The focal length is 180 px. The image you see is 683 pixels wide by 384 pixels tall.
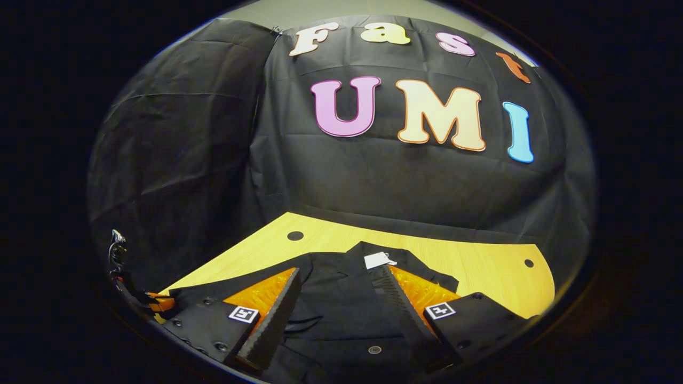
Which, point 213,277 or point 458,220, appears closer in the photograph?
point 213,277

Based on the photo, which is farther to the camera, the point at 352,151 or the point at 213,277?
the point at 352,151

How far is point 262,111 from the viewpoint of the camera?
738 mm

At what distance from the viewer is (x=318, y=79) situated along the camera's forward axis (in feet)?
1.922

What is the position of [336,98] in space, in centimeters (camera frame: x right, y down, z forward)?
(-0.7, -53.0, 60.8)

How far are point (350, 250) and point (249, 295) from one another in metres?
0.384

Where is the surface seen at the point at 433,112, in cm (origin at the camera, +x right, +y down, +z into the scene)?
(35.3, -40.8, 49.2)

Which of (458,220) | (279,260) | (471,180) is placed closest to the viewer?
(279,260)

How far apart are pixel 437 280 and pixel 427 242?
0.200m

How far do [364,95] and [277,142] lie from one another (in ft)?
1.599

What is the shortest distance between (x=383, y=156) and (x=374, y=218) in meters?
0.302

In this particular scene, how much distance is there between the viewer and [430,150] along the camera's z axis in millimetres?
560

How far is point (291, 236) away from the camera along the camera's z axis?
551mm

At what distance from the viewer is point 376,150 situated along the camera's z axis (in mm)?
644

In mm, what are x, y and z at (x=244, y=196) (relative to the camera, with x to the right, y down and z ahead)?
(-503, -76, 852)

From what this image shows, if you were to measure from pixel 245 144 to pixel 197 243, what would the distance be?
60.8 centimetres

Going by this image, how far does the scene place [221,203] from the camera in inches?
28.51

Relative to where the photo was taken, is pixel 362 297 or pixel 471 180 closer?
pixel 362 297

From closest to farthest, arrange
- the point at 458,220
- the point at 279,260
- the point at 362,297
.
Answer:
the point at 362,297 → the point at 279,260 → the point at 458,220

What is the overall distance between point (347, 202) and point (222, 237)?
0.665m

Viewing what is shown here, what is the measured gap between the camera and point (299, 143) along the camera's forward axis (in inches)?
29.55

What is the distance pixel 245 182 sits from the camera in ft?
2.734

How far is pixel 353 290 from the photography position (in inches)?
13.08
